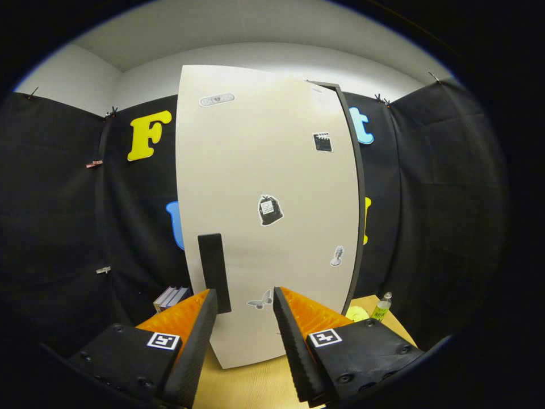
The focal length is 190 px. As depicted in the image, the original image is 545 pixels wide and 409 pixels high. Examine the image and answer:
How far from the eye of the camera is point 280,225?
307 millimetres

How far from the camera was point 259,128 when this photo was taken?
0.959ft

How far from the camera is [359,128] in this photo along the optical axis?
893mm

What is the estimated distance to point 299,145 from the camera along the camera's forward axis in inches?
12.48

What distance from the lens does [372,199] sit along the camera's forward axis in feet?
3.070

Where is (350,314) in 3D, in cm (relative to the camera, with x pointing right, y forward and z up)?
(34.3, 58.2, -50.0)

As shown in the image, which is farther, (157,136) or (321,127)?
(157,136)

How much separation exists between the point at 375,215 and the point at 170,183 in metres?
1.091

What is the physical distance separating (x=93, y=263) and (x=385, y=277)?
1.746m

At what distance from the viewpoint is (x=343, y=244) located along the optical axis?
358 mm

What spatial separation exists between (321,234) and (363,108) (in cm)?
103.1

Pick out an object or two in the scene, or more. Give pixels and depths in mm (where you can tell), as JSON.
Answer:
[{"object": "wooden tabletop", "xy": [244, 386]}, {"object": "tall white shoe cabinet door", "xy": [267, 187]}, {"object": "green label", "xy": [381, 308], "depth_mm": 519}]

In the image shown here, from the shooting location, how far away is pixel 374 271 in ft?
3.220

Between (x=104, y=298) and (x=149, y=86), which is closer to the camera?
(x=104, y=298)

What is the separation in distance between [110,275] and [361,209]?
3.884 feet

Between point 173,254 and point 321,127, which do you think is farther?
point 173,254

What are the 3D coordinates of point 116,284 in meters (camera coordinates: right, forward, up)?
(-0.837, 0.660, -0.507)

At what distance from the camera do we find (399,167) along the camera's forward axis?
0.932 m
